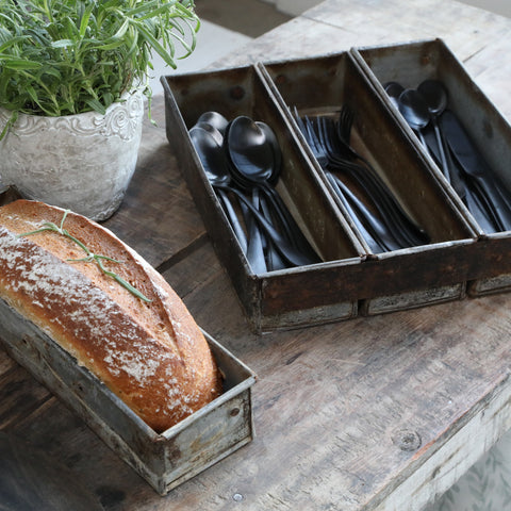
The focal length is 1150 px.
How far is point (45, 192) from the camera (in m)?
1.023
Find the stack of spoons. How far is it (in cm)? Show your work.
Position in the image: (251, 188)
Edge pixels: (215, 112), (285, 267)
Span in the image = sqrt((285 - 215)^2 + (267 - 112)^2) = 170 px
Actual span: about 16.5 cm
Depth = focal length * actual span / span in the image = 1150 * 16.5 / 170 = 111.6 cm
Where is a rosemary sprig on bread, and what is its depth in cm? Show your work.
Position in the image: (87, 254)
Edge pixels: (43, 223), (151, 300)
Span in the image = sqrt((151 - 43)^2 + (300 - 223)^2) = 133 px
Actual span: about 10.5 cm
Depth = focal length * actual span / span in the image = 1150 * 10.5 / 133 = 90.8 cm
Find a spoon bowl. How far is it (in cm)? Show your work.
Position in the image: (249, 151)
Edge pixels: (236, 117), (260, 183)
Span in the image = sqrt((260 - 236)^2 + (183 - 117)^2) = 70 px
Actual span: about 6.8 cm
Depth = focal length * actual span / span in the image = 1150 * 6.8 / 70 = 111.7 cm
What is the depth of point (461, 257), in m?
0.967
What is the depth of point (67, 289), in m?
0.875
